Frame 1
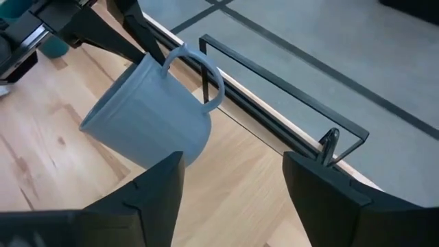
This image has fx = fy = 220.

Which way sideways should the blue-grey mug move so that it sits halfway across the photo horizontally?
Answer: Right.
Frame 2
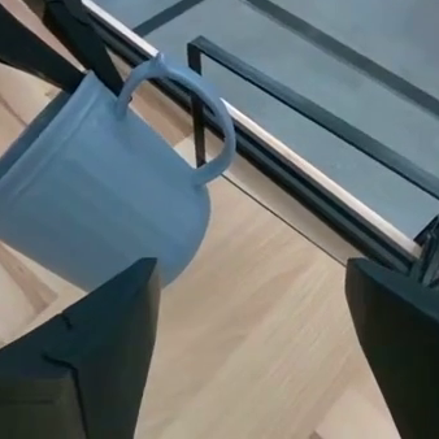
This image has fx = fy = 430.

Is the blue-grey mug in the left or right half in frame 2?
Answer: Left.
